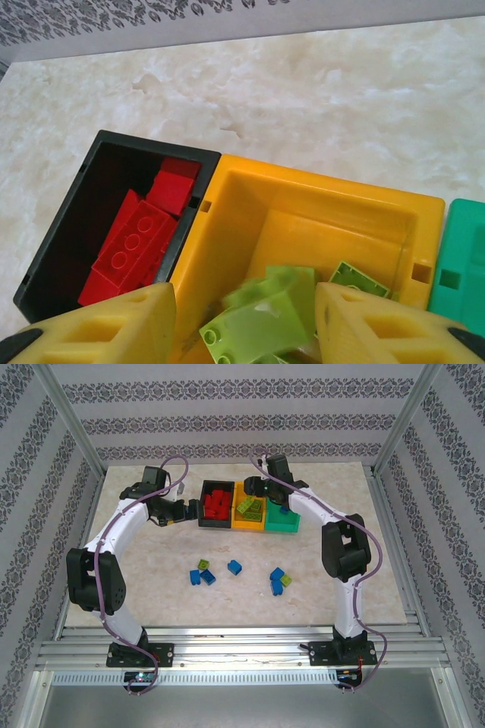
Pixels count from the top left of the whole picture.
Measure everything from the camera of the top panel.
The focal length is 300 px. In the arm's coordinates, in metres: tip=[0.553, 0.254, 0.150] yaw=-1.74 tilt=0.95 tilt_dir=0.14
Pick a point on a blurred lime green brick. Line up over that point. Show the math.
Blurred lime green brick: pixel (261, 307)
Where the gripper would land: (302, 308)
Gap right in the picture ≈ -0.021 m
Gap up in the picture ≈ 0.000 m
Picture right, in the arm's axes = (cos(yaw), sin(yaw)) = (cos(-1.74), sin(-1.74)) = (-0.168, -0.986)
Picture up, in the arm's axes = (-sin(yaw), cos(yaw)) = (0.986, -0.168)
Move = gap right × picture right + gap up × picture up = -0.021 × (-0.168, -0.986) + 0.000 × (0.986, -0.168) = (0.004, 0.021) m
Goal = tip + move = (0.553, 0.254) + (0.004, 0.021) = (0.557, 0.275) m
Length of the move = √(0.004² + 0.021²) = 0.021 m
Lined up before moving (within 0.02 m)? 0.021 ≥ 0.02, so no
